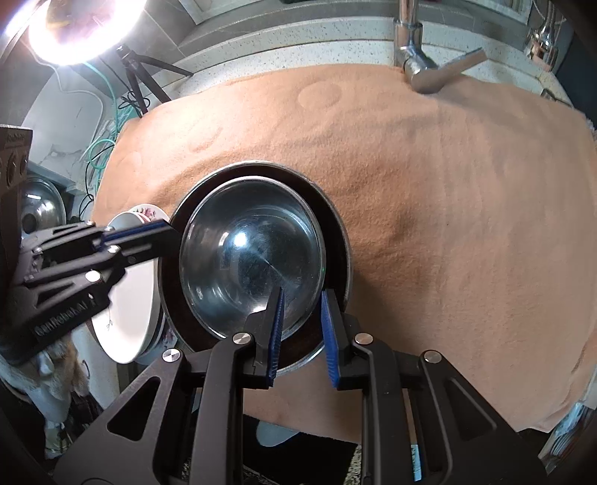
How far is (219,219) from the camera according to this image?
0.16 metres

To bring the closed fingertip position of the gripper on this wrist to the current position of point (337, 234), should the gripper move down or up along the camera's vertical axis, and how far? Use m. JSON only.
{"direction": "up", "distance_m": 0.037}

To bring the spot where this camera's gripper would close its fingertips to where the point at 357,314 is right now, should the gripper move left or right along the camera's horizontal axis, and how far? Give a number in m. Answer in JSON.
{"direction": "right", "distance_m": 0.046}

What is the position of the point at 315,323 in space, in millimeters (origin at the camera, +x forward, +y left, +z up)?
(130, -9, -51)

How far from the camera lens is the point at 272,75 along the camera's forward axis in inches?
10.42

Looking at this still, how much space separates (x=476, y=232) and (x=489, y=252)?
0.02m

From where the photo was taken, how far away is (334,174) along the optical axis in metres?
0.21

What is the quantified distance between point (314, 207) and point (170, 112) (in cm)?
36.3

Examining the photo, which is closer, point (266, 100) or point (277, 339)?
point (277, 339)

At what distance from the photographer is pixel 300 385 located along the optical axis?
175 mm

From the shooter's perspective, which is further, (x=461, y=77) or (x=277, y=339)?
(x=461, y=77)

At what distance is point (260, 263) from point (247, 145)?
0.492 feet

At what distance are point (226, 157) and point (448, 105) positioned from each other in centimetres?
26.1

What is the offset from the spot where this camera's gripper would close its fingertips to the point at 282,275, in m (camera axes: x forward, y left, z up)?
(0.022, 0.013, 0.010)

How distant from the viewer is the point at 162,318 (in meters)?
0.18

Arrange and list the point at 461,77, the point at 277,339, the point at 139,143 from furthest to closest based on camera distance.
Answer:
the point at 139,143
the point at 461,77
the point at 277,339

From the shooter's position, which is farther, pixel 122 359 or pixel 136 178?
pixel 136 178

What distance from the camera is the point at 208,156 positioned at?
25.5cm

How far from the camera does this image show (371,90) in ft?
0.71

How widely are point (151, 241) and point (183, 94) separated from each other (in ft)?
1.44

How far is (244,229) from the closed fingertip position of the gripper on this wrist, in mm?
66

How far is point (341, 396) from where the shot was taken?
16.4 cm

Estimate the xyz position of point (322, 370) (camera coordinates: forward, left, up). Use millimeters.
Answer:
(174, -19, -116)

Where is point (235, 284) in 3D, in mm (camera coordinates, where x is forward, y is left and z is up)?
(161, 47, -35)

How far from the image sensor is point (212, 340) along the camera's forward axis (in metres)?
0.14

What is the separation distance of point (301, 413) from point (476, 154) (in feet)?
1.00

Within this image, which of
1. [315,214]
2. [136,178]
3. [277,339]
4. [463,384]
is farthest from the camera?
[136,178]
